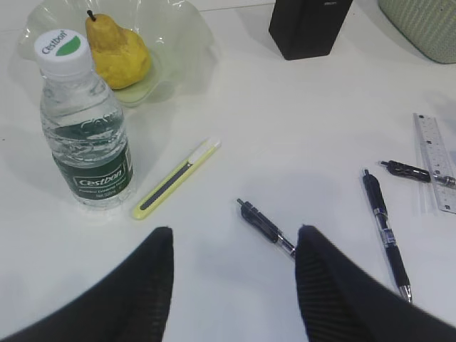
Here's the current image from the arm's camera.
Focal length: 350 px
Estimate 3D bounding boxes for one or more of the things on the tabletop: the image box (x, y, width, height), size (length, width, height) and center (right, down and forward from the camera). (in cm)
clear plastic water bottle: [35, 29, 98, 180], [4.9, 4.0, 18.0], [-11.0, -1.9, 28.4] cm

